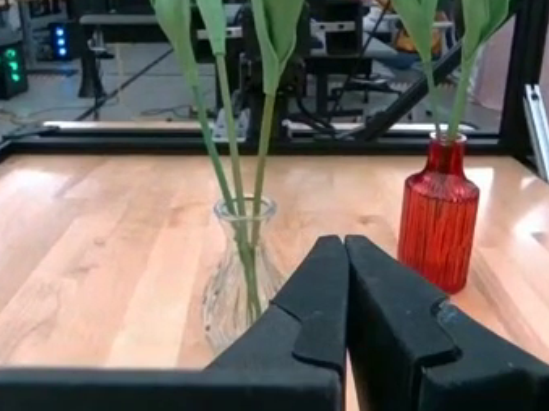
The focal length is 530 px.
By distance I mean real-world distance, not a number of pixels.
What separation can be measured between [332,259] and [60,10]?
19.087 ft

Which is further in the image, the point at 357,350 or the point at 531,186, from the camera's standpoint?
the point at 531,186

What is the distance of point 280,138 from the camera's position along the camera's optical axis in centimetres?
77.4

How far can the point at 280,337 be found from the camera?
6.6cm

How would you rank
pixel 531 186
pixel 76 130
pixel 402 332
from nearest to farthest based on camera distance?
1. pixel 402 332
2. pixel 531 186
3. pixel 76 130

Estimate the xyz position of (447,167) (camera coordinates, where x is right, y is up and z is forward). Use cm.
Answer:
(13.6, 3.0, 40.6)

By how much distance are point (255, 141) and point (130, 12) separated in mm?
772

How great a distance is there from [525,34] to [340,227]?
0.399m

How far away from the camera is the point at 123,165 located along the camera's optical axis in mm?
711

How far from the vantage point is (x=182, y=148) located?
754 millimetres

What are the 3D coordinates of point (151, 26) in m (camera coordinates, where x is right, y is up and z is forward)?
(-0.300, 0.438, 1.272)

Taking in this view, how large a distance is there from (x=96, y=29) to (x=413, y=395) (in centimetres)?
139.2

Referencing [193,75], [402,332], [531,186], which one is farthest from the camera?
[531,186]

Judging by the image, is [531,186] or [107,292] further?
[531,186]

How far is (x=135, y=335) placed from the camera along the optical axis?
383mm

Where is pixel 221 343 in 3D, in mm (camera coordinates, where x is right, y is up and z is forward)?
(-35, -92, 357)

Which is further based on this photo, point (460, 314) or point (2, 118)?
point (2, 118)

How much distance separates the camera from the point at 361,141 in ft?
2.467

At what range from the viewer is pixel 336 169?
2.310 ft

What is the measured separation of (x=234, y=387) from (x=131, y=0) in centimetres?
142.4

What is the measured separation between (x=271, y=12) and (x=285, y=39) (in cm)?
1.4

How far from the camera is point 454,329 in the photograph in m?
0.067

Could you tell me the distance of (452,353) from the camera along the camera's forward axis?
0.061 metres
